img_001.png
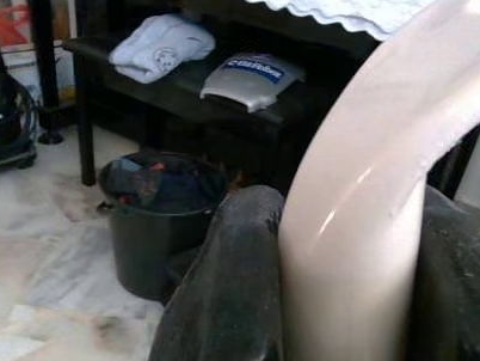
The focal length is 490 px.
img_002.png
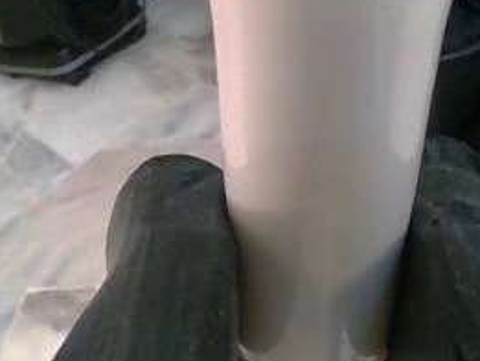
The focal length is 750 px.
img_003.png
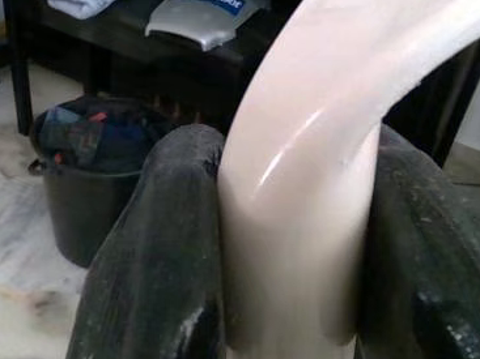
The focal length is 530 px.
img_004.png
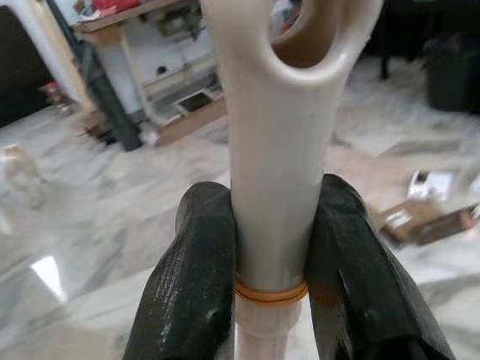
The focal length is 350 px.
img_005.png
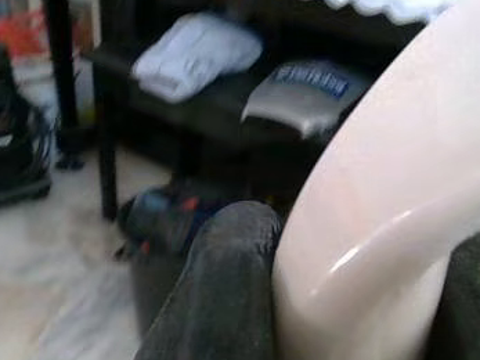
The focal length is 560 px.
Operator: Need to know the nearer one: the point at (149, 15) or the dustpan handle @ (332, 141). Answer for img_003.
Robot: the dustpan handle @ (332, 141)
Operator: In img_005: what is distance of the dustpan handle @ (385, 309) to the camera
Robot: 5.9 cm
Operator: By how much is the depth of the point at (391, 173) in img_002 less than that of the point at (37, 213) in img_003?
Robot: 111.1 cm
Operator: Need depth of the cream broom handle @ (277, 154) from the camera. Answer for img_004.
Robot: 6.8 cm
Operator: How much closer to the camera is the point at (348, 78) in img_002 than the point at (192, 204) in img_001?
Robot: 100.5 cm
